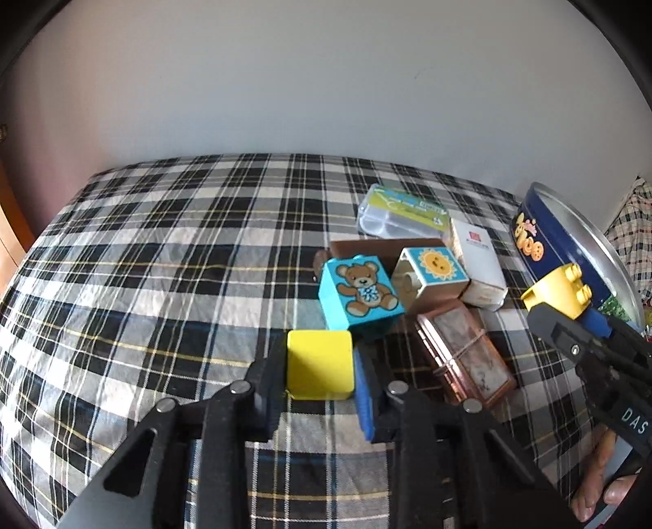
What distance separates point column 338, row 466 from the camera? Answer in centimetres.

9.3

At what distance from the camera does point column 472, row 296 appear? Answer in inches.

6.0

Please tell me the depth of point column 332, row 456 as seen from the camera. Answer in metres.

0.096

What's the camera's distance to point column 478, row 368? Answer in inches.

4.5

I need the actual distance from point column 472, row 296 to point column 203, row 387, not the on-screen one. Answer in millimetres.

179

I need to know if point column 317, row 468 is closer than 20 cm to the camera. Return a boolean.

True

